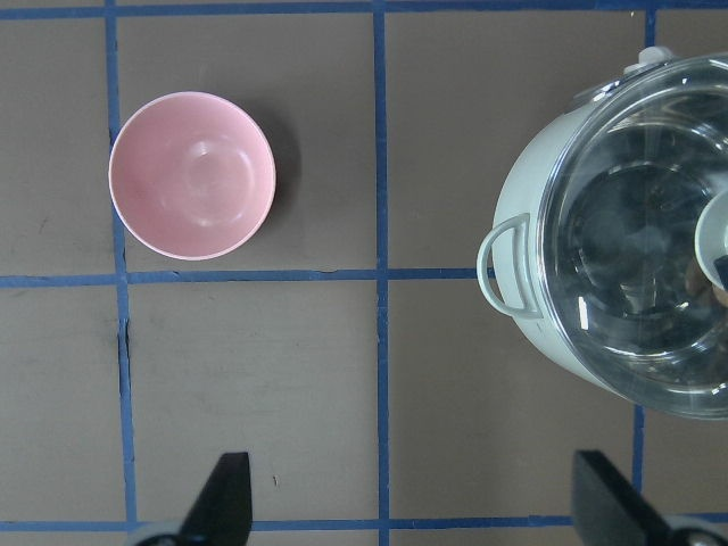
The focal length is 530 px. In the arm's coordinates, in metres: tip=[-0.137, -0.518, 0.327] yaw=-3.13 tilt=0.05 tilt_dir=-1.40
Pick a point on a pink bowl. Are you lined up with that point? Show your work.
Pink bowl: at (190, 165)
Where the gripper would land: (383, 316)
Gap right in the image ≈ -0.170 m
Gap up in the image ≈ 0.140 m
Image right, in the arm's axes = (cos(yaw), sin(yaw)) = (cos(-3.13), sin(-3.13)) = (-1.000, -0.012)
Image up, in the arm's axes = (-sin(yaw), cos(yaw)) = (0.012, -1.000)
Move = gap right * image right + gap up * image up = -0.170 * (-1.000, -0.012) + 0.140 * (0.012, -1.000) = (0.172, -0.138) m
New position = tip + move = (-0.137, -0.518) + (0.172, -0.138) = (0.035, -0.656) m
Length of the move = sqrt(0.172^2 + (-0.138)^2) = 0.221 m
Lined up (within 0.02 m)? 0.221 >= 0.02, so no
